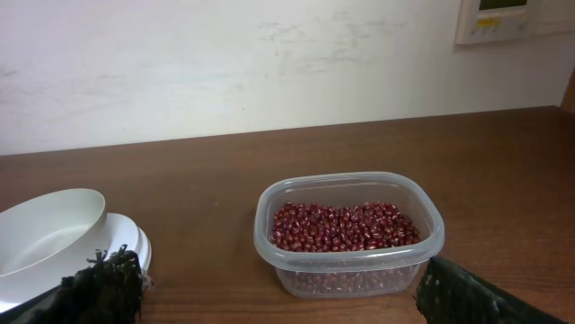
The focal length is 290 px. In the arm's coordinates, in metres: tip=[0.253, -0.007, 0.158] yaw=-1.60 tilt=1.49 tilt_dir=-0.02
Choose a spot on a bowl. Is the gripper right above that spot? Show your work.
Bowl: pixel (360, 274)
Spot straight below the gripper: below the image
Error right in the image ≈ 0.047 m
Error up in the image ≈ 0.097 m
Image right, in the arm's axes = (cos(yaw), sin(yaw)) = (cos(-1.60), sin(-1.60)) = (-0.029, -1.000)
Image up, in the arm's axes = (-sin(yaw), cos(yaw)) = (1.000, -0.029)
Move = error right × image right + error up × image up = 0.047 × (-0.029, -1.000) + 0.097 × (1.000, -0.029) = (0.096, -0.050) m
Target = tip + move = (0.253, -0.007) + (0.096, -0.050) = (0.349, -0.057) m
Length of the move = √(0.096² + (-0.050)²) = 0.108 m
Lined up (within 0.02 m)? 0.108 ≥ 0.02, so no
